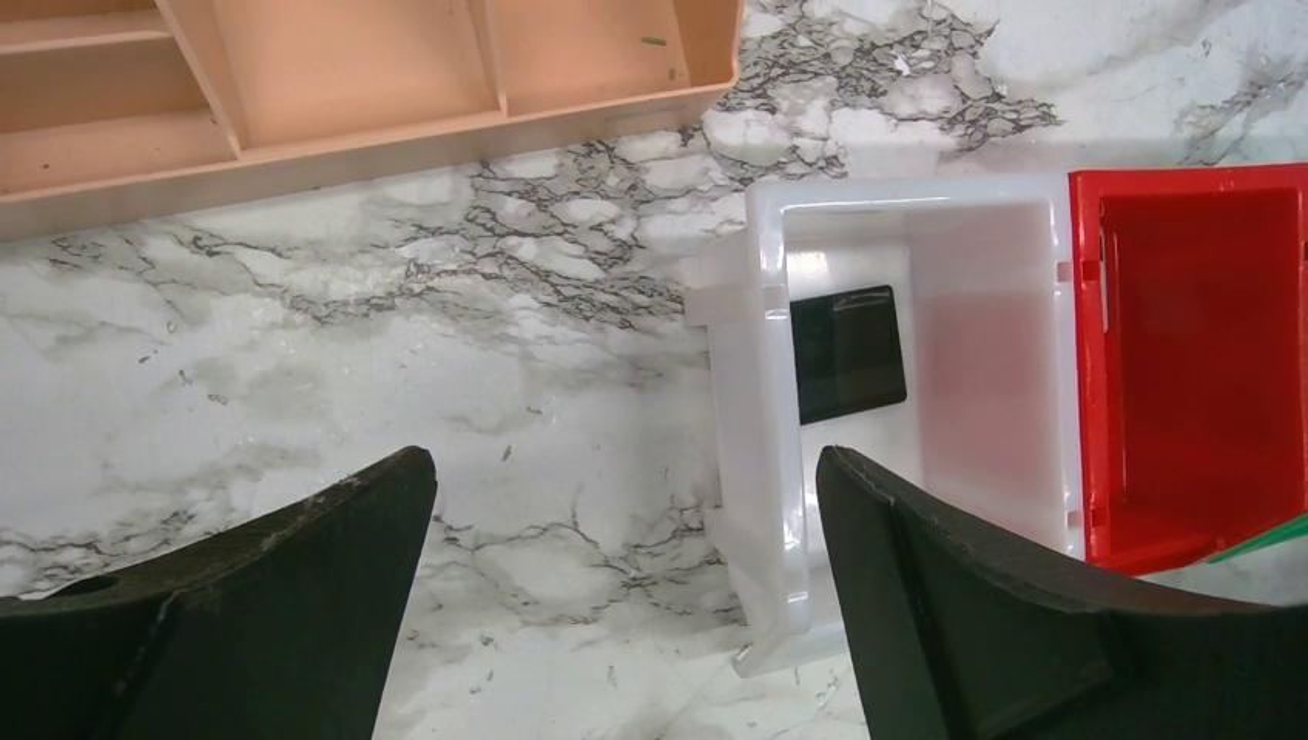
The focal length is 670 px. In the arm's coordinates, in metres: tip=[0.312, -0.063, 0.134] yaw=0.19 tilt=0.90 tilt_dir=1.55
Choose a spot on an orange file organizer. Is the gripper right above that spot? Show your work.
Orange file organizer: at (355, 94)
Going straight down, the gripper lands at: (559, 424)
Offset right in the picture ~ -0.075 m
Offset up in the picture ~ 0.120 m
Picture right, in the arm's axes = (cos(yaw), sin(yaw)) = (cos(0.19), sin(0.19)) = (0.982, 0.189)
Picture up, in the arm's axes = (-sin(yaw), cos(yaw)) = (-0.189, 0.982)
Move = offset right * picture right + offset up * picture up = -0.075 * (0.982, 0.189) + 0.120 * (-0.189, 0.982) = (-0.096, 0.104) m
New position = tip + move = (0.312, -0.063) + (-0.096, 0.104) = (0.216, 0.041) m
Length of the move = sqrt((-0.096)**2 + 0.104**2) = 0.142 m
Lined up (within 0.02 m)? 0.142 >= 0.02, so no
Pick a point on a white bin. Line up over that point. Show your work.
White bin: at (765, 463)
Going straight down, the gripper lands at: (559, 424)
Offset right in the picture ~ 0.056 m
Offset up in the picture ~ -0.009 m
Picture right, in the arm's axes = (cos(yaw), sin(yaw)) = (cos(0.19), sin(0.19)) = (0.982, 0.189)
Picture up, in the arm's axes = (-sin(yaw), cos(yaw)) = (-0.189, 0.982)
Move = offset right * picture right + offset up * picture up = 0.056 * (0.982, 0.189) + (-0.009) * (-0.189, 0.982) = (0.057, 0.002) m
New position = tip + move = (0.312, -0.063) + (0.057, 0.002) = (0.369, -0.061) m
Length of the move = sqrt(0.057**2 + 0.002**2) = 0.057 m
Lined up already (within 0.02 m)? 0.057 >= 0.02, so no
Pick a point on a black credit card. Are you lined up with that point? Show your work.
Black credit card: at (847, 352)
Going straight down, the gripper lands at: (559, 424)
Offset right in the picture ~ 0.126 m
Offset up in the picture ~ 0.030 m
Picture right, in the arm's axes = (cos(yaw), sin(yaw)) = (cos(0.19), sin(0.19)) = (0.982, 0.189)
Picture up, in the arm's axes = (-sin(yaw), cos(yaw)) = (-0.189, 0.982)
Move = offset right * picture right + offset up * picture up = 0.126 * (0.982, 0.189) + 0.030 * (-0.189, 0.982) = (0.118, 0.053) m
New position = tip + move = (0.312, -0.063) + (0.118, 0.053) = (0.430, -0.010) m
Length of the move = sqrt(0.118**2 + 0.053**2) = 0.129 m
Lined up (within 0.02 m)? 0.129 >= 0.02, so no
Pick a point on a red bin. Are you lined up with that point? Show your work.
Red bin: at (1190, 355)
Going straight down, the gripper lands at: (559, 424)
Offset right in the picture ~ 0.287 m
Offset up in the picture ~ 0.028 m
Picture right, in the arm's axes = (cos(yaw), sin(yaw)) = (cos(0.19), sin(0.19)) = (0.982, 0.189)
Picture up, in the arm's axes = (-sin(yaw), cos(yaw)) = (-0.189, 0.982)
Move = offset right * picture right + offset up * picture up = 0.287 * (0.982, 0.189) + 0.028 * (-0.189, 0.982) = (0.277, 0.082) m
New position = tip + move = (0.312, -0.063) + (0.277, 0.082) = (0.589, 0.019) m
Length of the move = sqrt(0.277**2 + 0.082**2) = 0.289 m
Lined up (within 0.02 m)? 0.289 >= 0.02, so no
